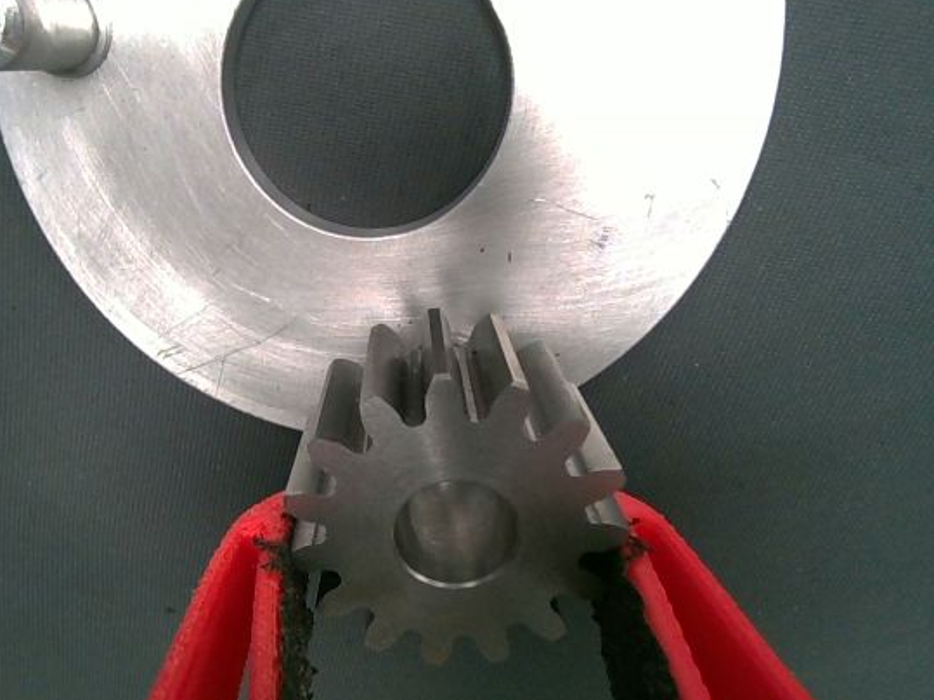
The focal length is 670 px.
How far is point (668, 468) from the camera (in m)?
0.15
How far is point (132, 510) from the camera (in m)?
0.16
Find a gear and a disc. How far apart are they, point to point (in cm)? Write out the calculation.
Gear: pixel (404, 518), depth ≈ 8.5 cm
Disc: pixel (643, 30), depth ≈ 11.0 cm
Difference in the image plane ≈ 8.5 cm
Depth difference = 11.0 - 8.5 = 2.5 cm
Straight-line distance = √(difference in the image plane² + depth difference²) = √(8.5² + 2.5²) = 8.9 cm
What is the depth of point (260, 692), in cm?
6.4
